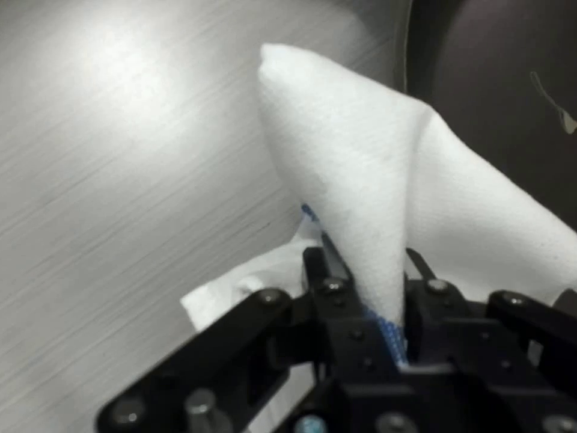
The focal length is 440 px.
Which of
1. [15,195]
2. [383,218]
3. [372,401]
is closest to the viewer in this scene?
[372,401]

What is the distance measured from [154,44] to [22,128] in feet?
0.28

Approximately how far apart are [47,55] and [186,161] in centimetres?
9.5

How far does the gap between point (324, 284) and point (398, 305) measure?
2.5 centimetres

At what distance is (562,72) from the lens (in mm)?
256

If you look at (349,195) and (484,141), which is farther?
(484,141)

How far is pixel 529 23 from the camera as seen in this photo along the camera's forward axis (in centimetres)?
25.6

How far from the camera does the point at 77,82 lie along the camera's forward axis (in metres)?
0.24

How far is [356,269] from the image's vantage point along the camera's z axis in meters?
0.13

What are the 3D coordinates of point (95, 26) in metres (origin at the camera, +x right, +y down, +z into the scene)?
(-0.107, -0.105, 0.242)

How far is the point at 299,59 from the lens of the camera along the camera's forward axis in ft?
0.45

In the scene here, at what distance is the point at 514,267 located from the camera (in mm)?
151

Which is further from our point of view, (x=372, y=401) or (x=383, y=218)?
(x=383, y=218)

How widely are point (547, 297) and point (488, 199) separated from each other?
0.134 ft

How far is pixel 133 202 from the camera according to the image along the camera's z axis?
0.23m

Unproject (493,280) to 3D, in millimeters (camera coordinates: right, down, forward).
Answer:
(72, 23, 158)

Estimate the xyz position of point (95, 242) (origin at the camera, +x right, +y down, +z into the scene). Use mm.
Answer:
(-102, 14, 231)

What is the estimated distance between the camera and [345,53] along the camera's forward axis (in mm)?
253

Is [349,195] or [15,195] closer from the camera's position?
[349,195]

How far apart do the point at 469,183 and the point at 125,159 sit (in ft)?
0.57

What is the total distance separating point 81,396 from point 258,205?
0.441 ft

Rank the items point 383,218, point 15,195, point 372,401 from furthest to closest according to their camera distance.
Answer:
point 15,195 > point 383,218 > point 372,401

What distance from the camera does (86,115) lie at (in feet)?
0.78
